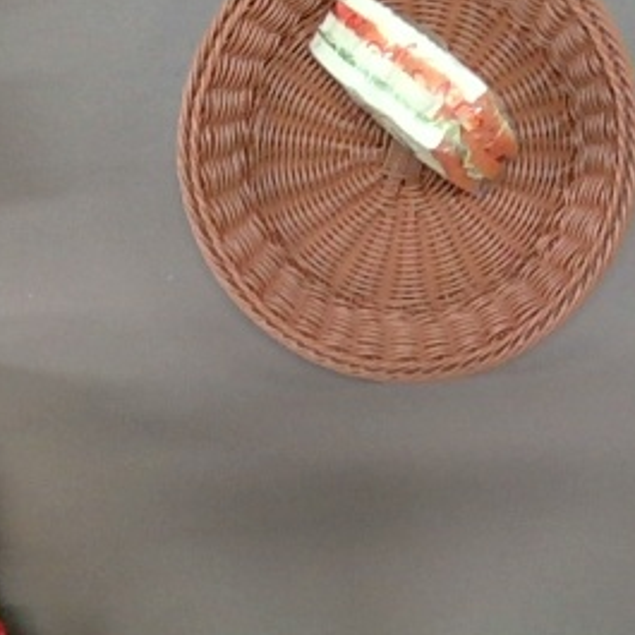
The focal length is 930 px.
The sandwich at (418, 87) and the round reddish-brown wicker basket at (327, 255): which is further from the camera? I think the round reddish-brown wicker basket.
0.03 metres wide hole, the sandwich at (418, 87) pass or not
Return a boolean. False
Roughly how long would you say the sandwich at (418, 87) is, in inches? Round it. Around 6 inches long.
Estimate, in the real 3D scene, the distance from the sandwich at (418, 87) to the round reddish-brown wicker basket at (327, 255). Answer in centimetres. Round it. Straight line: 16 centimetres.
